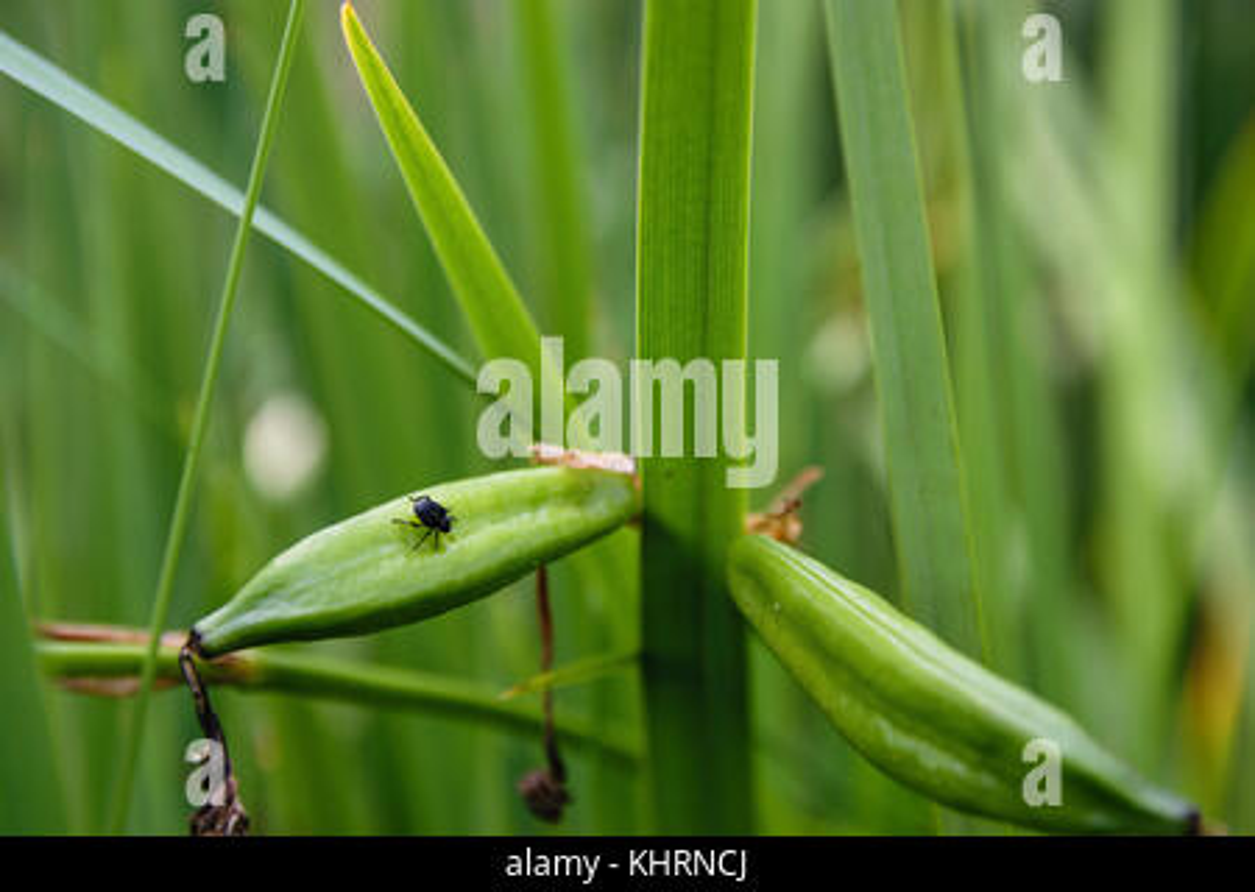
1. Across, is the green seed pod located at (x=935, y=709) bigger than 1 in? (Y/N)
N
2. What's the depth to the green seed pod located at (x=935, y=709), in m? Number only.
0.175
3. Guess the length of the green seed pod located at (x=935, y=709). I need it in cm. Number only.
5.2
